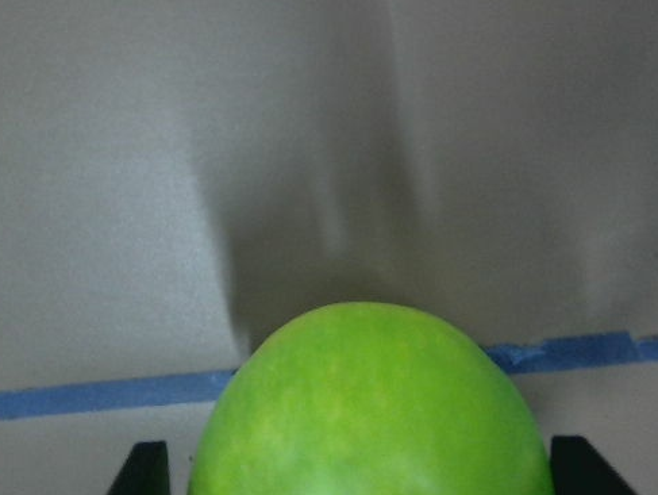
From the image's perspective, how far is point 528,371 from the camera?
166 mm

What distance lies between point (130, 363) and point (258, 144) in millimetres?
75

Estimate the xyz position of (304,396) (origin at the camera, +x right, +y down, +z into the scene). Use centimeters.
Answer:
(-0.5, 3.1, 13.1)

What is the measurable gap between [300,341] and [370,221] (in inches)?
1.33

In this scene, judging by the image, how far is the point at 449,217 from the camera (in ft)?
0.496

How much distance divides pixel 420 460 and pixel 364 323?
0.033m

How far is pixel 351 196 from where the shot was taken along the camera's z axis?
5.95 inches

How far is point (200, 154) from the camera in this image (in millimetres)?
150

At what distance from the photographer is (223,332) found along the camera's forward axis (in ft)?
0.556

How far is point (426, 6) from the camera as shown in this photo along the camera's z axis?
0.436 ft

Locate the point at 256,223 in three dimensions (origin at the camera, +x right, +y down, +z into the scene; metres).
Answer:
(-0.018, -0.006, 0.156)

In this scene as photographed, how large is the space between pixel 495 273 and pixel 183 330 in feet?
0.274

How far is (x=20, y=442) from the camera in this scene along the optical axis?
192 millimetres

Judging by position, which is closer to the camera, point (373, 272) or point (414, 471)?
point (414, 471)

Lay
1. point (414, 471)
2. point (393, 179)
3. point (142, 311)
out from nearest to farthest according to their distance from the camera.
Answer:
1. point (414, 471)
2. point (393, 179)
3. point (142, 311)

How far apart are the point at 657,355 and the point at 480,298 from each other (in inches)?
1.84

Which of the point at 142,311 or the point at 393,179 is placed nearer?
the point at 393,179

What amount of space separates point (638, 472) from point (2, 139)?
0.189m

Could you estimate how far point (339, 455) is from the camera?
125mm

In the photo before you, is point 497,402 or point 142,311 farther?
point 142,311

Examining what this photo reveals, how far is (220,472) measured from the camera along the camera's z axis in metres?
0.134

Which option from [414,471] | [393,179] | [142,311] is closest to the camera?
[414,471]

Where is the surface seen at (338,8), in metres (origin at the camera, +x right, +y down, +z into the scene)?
(0.002, -0.052, 0.134)
